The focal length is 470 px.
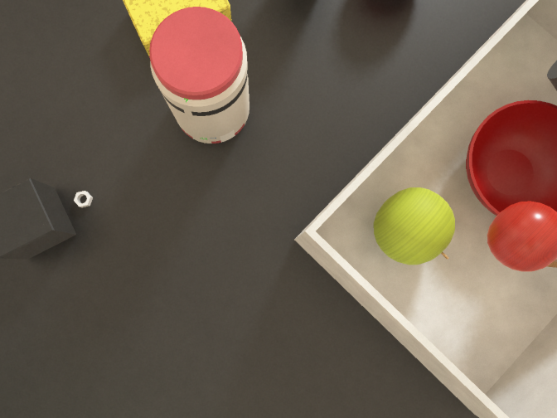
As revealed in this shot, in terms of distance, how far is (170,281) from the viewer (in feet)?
1.666

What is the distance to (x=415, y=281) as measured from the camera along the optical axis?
51.7 centimetres

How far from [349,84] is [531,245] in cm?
26.1

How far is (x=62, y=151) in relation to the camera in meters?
0.520

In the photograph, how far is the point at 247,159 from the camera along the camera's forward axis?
1.732 feet

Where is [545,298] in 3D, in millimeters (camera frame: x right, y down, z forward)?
(285, 96, 521)

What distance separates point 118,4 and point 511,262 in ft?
1.629

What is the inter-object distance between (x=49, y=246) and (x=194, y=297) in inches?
6.56

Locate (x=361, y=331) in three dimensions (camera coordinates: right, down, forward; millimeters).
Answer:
(89, 131, 511)

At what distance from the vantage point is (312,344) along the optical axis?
507mm

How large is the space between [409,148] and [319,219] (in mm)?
189

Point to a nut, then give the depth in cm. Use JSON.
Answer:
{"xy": [79, 196], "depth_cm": 51.0}

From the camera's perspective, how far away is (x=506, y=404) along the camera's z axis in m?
0.465

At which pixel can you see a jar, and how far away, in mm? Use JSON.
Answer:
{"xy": [202, 73], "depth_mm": 385}

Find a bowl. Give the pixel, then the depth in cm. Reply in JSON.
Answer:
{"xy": [532, 158], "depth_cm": 53.4}

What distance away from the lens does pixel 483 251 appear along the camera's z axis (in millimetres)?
524

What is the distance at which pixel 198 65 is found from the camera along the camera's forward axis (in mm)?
385
